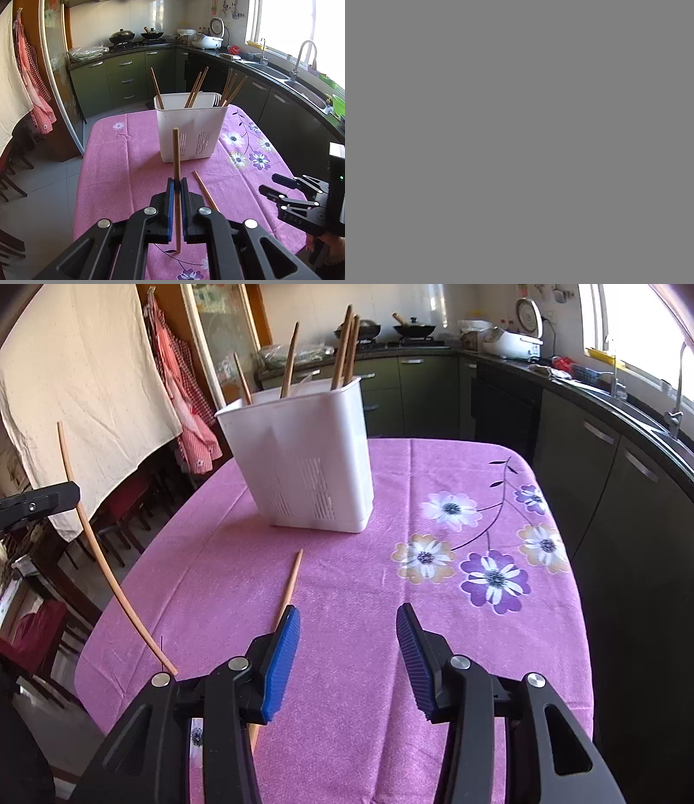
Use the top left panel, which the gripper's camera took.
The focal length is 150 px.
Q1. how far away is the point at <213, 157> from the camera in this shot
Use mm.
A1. 379 mm

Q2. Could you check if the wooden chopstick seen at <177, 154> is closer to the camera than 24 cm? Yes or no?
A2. yes

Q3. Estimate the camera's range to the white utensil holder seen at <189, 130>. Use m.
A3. 0.296 m

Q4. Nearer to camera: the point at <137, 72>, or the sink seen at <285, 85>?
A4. the sink seen at <285, 85>

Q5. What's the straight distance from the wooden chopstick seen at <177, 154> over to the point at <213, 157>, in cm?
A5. 28.3 cm

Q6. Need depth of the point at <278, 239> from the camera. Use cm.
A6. 20.1 cm

